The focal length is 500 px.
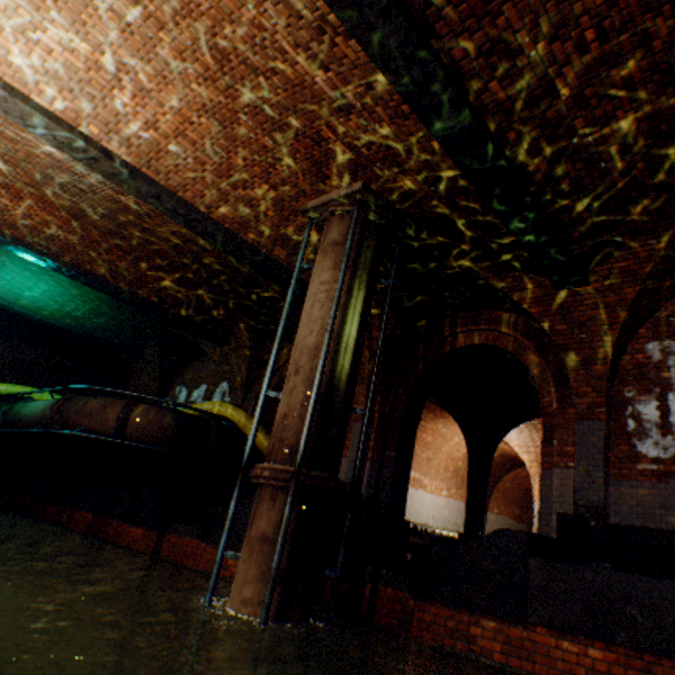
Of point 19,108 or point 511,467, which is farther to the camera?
point 511,467

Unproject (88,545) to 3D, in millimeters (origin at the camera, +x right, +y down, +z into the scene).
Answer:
(-6105, 5163, 13237)

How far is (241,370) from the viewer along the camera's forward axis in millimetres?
14897

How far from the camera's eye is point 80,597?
41.0 ft

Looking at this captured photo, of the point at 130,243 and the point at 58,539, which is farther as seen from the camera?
the point at 58,539

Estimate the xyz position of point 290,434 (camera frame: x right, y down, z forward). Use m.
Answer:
(-0.58, 1.27, 6.75)

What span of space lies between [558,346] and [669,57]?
4.91 m

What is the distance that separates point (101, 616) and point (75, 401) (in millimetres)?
4767

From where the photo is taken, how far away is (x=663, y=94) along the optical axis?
5.06m

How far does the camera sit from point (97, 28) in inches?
240

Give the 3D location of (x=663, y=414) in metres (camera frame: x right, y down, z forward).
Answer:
(5.11, 1.19, 7.40)

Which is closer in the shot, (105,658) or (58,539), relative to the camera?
(105,658)

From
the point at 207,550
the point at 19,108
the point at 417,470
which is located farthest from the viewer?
the point at 417,470

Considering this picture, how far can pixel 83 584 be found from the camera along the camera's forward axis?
12627mm

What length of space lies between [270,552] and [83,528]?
9.75 meters

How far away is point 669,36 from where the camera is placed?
4514mm

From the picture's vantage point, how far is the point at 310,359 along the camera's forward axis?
23.3ft

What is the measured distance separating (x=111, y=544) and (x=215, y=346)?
226 inches

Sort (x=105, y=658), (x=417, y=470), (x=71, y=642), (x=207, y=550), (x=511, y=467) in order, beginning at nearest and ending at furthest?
(x=207, y=550)
(x=105, y=658)
(x=71, y=642)
(x=417, y=470)
(x=511, y=467)

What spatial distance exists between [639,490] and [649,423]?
1.06 metres

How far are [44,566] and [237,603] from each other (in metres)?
11.0

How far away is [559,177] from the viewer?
20.4ft

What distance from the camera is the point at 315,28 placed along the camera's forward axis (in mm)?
5142
